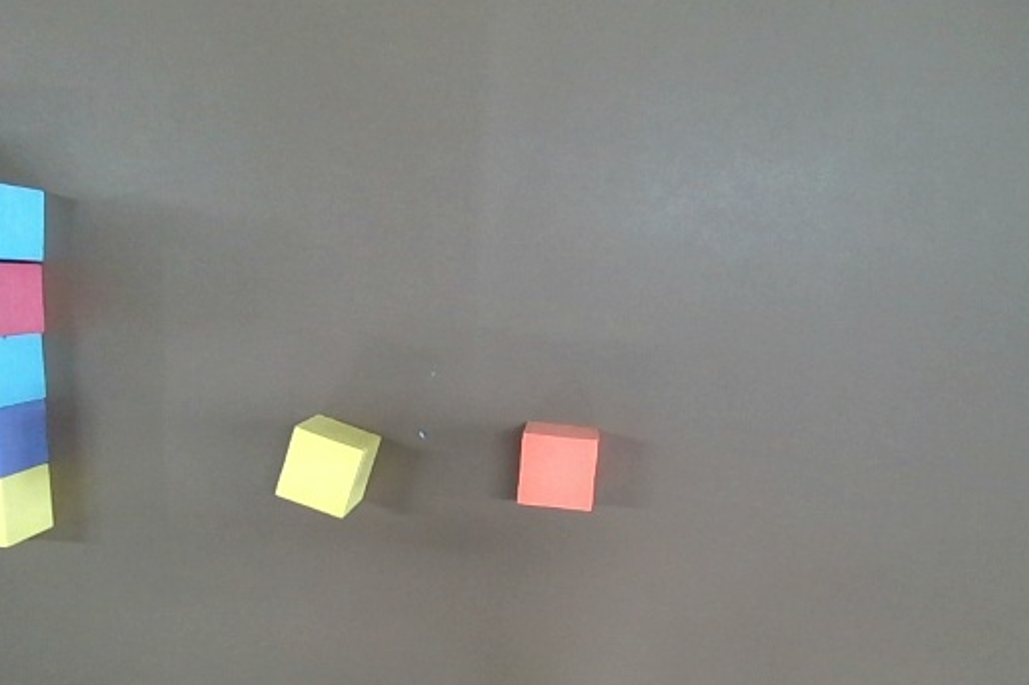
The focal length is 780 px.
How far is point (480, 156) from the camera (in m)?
0.637
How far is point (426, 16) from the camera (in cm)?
61.6
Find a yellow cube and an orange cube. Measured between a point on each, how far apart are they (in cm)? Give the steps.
Yellow cube: at (328, 462), depth ≈ 63.2 cm
Orange cube: at (560, 452), depth ≈ 62.6 cm
Gap across the image ≈ 19.0 cm
Depth gap = 63.2 - 62.6 = 0.6 cm
Total distance = √(gap across the image² + depth gap²) = √(19.0² + 0.6²) = 19.0 cm
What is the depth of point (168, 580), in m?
0.725
